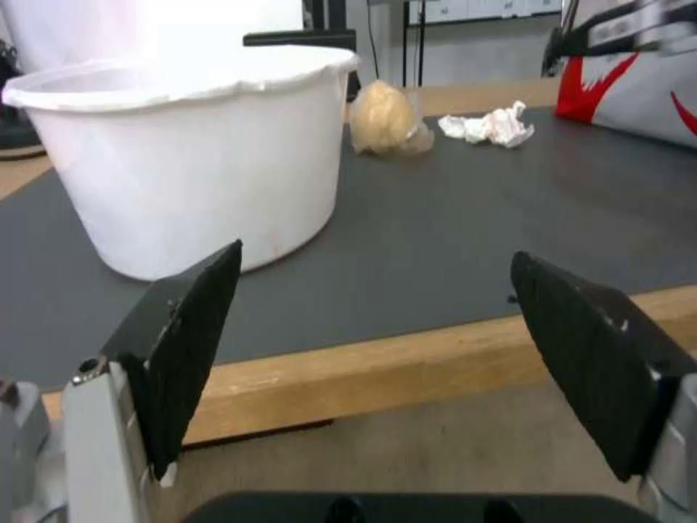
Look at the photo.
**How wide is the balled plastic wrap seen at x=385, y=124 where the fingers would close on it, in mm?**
80

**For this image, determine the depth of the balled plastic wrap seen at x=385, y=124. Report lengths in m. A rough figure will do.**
0.40

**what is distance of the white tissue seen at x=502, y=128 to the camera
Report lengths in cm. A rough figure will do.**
42

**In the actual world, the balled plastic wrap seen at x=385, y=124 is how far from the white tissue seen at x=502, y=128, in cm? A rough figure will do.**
14

